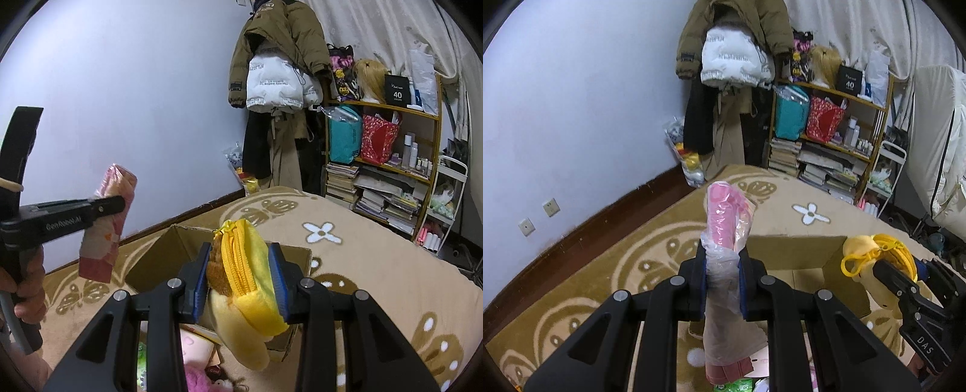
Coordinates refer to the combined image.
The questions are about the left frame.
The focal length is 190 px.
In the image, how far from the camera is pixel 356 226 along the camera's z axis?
1.373 ft

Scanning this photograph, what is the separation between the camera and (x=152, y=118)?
98.1cm

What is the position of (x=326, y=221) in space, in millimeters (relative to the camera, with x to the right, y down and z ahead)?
(227, 56, 456)

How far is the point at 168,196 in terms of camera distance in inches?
48.01

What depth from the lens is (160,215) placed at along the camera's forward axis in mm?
1238

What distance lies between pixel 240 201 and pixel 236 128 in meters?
0.863

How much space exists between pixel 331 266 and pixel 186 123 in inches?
44.88

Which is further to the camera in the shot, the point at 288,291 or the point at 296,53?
the point at 296,53

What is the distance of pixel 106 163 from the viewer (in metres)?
0.913

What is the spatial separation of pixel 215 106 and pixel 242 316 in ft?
4.279

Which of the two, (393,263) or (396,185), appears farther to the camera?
(396,185)

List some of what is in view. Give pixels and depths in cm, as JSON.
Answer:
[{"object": "zipper", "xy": [242, 277], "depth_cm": 8.6}, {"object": "open cardboard box", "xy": [184, 253], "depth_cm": 35.8}]

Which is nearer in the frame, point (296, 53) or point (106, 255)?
point (106, 255)

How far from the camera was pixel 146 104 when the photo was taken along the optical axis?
0.922 metres

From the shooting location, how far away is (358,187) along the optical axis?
0.953 metres

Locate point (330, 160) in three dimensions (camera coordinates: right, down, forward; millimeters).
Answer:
(543, -243, 1022)

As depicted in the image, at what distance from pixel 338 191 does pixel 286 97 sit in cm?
65.0

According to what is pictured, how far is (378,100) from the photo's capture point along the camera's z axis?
678 millimetres
